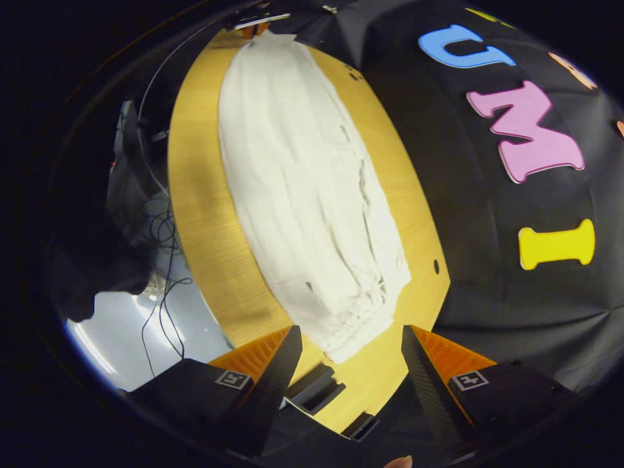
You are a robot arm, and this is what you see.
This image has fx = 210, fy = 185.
Q: Is the point at 297,221 more distant from the camera than 5.4 in? Return a boolean.
A: True
Q: How far away does the point at 468,268 sit from the point where this was shot?
A: 24.6 in.
Q: what depth is the point at 397,181 at
A: 22.1 in.
Q: Estimate how far from the lens the point at 437,171 is.
A: 24.1 in.
Q: Which is further off, the point at 212,301 or the point at 481,182?
A: The point at 481,182.
Q: Camera-to-point at 209,249 range?
A: 7.4 in.
